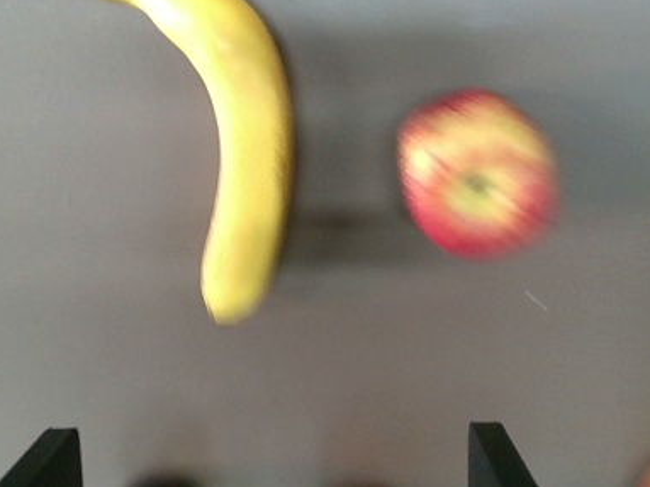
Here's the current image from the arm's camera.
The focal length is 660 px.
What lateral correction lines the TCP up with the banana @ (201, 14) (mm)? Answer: The left/right gap between the gripper fingers and the banana @ (201, 14) measures 45 millimetres left.
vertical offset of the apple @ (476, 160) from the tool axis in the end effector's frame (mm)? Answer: The TCP, moving up or down in the gripper frame to center on the apple @ (476, 160), needs to go 65 millimetres up.
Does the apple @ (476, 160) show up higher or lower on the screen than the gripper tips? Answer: The apple @ (476, 160) is higher in the picture.
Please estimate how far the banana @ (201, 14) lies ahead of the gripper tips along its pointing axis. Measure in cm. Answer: Measured along the approach axis, the fingertips are short of the banana @ (201, 14) by 14.9 centimetres.
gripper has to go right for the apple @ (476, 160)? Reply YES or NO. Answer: YES.
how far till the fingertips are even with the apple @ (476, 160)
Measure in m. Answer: For the fingertips to be even with the apple @ (476, 160), the arm must advance 0.125 metres.
